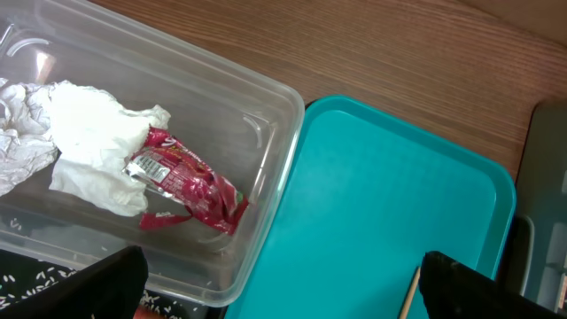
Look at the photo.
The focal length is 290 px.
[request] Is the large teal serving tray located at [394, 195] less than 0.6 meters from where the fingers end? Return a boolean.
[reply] True
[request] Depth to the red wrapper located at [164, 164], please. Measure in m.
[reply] Approximately 0.250 meters
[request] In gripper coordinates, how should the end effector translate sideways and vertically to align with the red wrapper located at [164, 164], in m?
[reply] Left by 0.104 meters, then down by 0.041 meters
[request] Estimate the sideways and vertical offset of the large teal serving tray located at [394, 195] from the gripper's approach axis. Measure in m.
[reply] Right by 0.137 meters, then down by 0.124 meters
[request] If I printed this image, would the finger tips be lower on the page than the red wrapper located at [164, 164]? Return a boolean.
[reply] True
